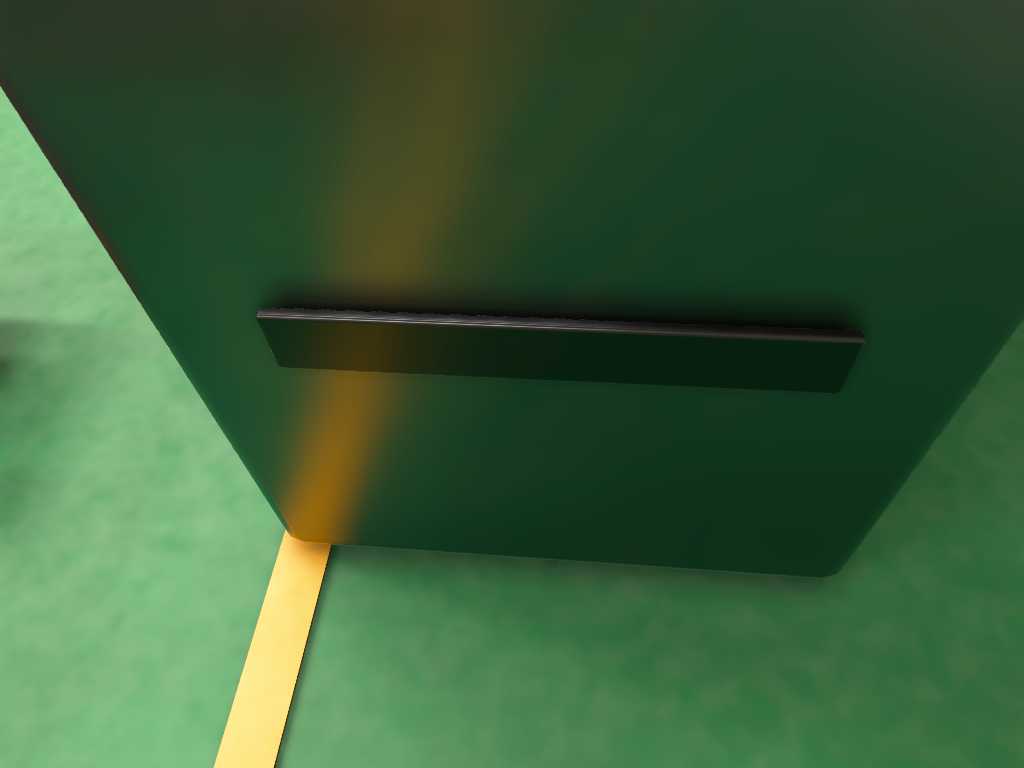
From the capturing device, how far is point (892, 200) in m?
0.558

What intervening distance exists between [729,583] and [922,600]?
273 millimetres

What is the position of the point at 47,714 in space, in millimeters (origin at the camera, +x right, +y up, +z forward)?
(-651, -463, 1059)

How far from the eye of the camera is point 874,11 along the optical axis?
452 millimetres

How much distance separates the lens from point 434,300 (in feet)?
2.277

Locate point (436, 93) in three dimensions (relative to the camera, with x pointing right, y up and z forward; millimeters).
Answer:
(-52, 201, 524)

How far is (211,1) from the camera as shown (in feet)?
1.598

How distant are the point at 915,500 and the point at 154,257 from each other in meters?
1.123

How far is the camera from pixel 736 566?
1.082 meters

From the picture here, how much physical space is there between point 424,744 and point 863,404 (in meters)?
0.705

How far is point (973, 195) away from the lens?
54.8 centimetres

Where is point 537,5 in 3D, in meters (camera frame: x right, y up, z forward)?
(0.016, 0.235, 0.469)

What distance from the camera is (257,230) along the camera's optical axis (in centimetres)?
64.5

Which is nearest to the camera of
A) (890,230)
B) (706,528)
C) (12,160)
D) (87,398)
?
(890,230)

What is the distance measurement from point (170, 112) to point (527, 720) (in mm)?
849

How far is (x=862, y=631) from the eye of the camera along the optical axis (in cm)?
107.1

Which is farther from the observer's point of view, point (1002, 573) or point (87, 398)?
point (87, 398)

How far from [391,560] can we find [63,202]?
48.92 inches

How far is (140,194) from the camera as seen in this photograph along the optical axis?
2.051ft

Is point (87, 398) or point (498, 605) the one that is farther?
point (87, 398)

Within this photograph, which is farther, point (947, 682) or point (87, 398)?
point (87, 398)

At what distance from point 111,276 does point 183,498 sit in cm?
61.1

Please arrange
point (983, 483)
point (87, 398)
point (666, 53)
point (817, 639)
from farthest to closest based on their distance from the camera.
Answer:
point (87, 398), point (983, 483), point (817, 639), point (666, 53)
